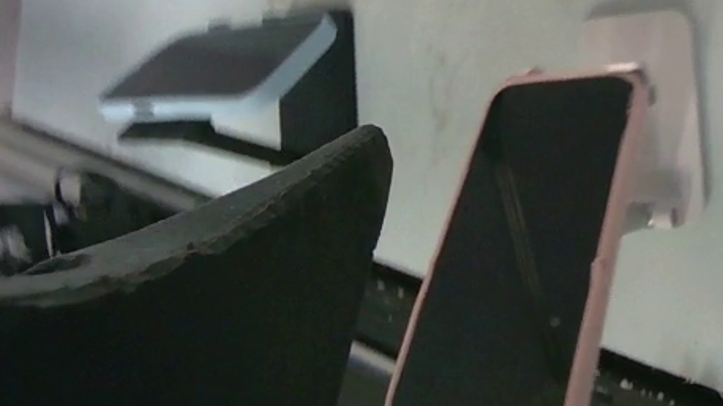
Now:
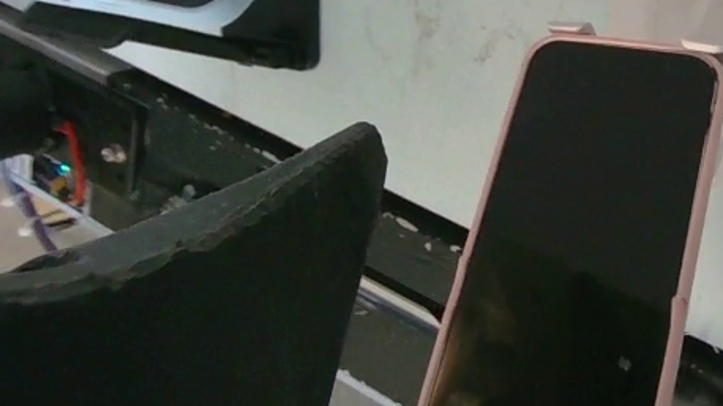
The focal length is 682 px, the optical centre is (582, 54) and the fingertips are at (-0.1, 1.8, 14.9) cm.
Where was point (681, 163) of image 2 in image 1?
[604, 166]
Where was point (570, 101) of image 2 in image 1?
[522, 136]
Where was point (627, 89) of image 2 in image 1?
[563, 113]
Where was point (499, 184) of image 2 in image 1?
[461, 210]
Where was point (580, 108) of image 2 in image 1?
[529, 140]
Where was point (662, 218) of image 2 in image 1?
[588, 206]
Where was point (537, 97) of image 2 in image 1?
[496, 137]
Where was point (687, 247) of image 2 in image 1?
[607, 217]
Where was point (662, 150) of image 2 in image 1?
[589, 155]
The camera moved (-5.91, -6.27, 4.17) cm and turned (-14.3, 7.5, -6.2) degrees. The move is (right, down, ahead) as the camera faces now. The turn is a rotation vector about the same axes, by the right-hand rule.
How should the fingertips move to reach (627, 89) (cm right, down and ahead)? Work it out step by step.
Match in image 1: (563, 113)
Lens distortion: small
Corrected for the turn = (563, 113) rotated by (14.3, -7.5, 6.2) degrees = (475, -66)
Parallax in y = -66 − 89 = -155 px
Pixels from centre = -66 − 54 = -120 px
Depth = (focal length × move down − pixels from centre × move ahead) / parallax = (682 × (-6.27) − (-120) × 4.17) / (-155) = (-4276.14 − (-500.4)) / (-155) = -3775.74 / (-155) = 24.4 cm
Right of the camera = (x − centre x) × depth / focal length = (627 − 582) × 24.4 / 682 = 1.6 cm
Down from the camera = (y − centre y) × depth / focal length = (89 − 54) × 24.4 / 682 = 1.3 cm
From the fingertips = (right, down, depth) − fingertips = (1.6, 1.3, 24.4) − (-0.1, 1.8, 14.9) = (1.7, -0.5, 9.5) cm
Is that point where the fingertips would close? no
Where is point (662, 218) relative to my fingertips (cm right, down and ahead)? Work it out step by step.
Match in image 1: (588, 206)
Lens distortion: small
Corrected for the turn = (588, 206) rotated by (14.3, -7.5, 6.2) degrees = (492, 29)
Parallax in y = 29 − 218 = -189 px
Pixels from centre = 29 − 54 = -25 px
Depth = (focal length × move down − pixels from centre × move ahead) / parallax = (682 × (-6.27) − (-25) × 4.17) / (-189) = (-4276.14 − (-104.25)) / (-189) = -4171.89 / (-189) = 22.1 cm
Right of the camera = (x − centre x) × depth / focal length = (662 − 582) × 22.1 / 682 = 2.6 cm
Down from the camera = (y − centre y) × depth / focal length = (218 − 54) × 22.1 / 682 = 5.3 cm
From the fingertips = (right, down, depth) − fingertips = (2.6, 5.3, 22.1) − (-0.1, 1.8, 14.9) = (2.7, 3.5, 7.2) cm
Is that point where the fingertips would close? no
